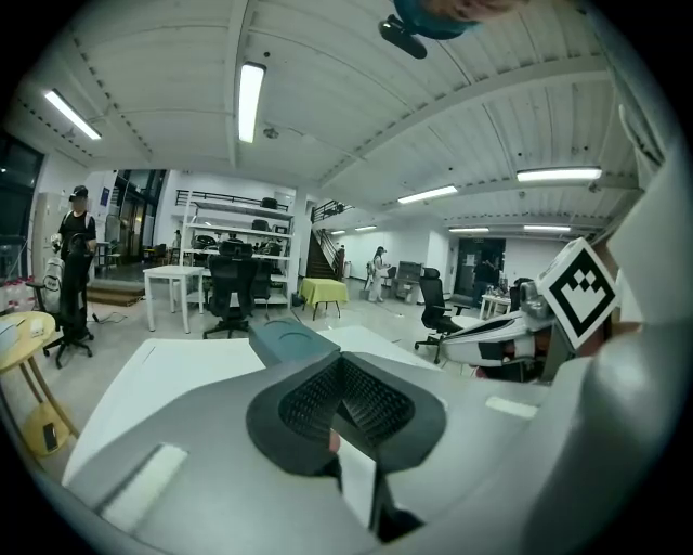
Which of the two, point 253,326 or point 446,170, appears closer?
point 253,326

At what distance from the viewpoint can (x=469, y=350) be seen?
13.7 centimetres

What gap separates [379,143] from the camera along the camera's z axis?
1863mm

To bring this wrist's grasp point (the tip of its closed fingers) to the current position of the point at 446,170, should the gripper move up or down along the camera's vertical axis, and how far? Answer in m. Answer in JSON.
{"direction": "up", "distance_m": 1.904}

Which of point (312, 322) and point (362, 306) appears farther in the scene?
point (362, 306)

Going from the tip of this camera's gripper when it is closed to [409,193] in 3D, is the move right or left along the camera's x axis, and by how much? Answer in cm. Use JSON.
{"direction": "right", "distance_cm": 162.7}

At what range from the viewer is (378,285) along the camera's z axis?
4604 mm

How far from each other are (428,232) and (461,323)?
4.05m

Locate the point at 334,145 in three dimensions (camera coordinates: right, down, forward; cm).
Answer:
(-11.4, -187.6, 201.7)

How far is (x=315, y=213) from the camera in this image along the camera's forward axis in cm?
664.5

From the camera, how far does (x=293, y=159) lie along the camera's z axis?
104.58 inches

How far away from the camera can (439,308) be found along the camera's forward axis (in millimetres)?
1790

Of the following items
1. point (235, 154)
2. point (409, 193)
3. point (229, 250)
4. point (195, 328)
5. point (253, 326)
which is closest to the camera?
point (253, 326)

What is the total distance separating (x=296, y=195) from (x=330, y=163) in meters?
1.11

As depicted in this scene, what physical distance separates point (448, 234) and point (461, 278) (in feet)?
6.15

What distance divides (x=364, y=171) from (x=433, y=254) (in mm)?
3324

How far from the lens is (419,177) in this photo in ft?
9.04

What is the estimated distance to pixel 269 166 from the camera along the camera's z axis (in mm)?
2879

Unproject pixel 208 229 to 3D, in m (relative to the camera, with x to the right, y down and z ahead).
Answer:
(-2.294, -0.783, 2.304)

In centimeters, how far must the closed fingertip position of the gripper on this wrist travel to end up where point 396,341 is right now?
255.3

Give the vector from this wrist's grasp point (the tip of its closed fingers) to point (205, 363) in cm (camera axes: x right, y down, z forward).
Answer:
(-35.4, 17.2, 20.2)

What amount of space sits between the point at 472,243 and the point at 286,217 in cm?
651.8

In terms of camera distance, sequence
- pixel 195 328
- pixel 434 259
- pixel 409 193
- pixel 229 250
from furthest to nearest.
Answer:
1. pixel 434 259
2. pixel 409 193
3. pixel 195 328
4. pixel 229 250

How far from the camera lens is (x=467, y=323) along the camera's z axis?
49.08 inches

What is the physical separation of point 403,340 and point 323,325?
51.49 inches

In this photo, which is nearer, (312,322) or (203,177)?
(312,322)

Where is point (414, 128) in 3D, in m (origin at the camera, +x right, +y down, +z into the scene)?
(0.837, -1.698, 1.427)
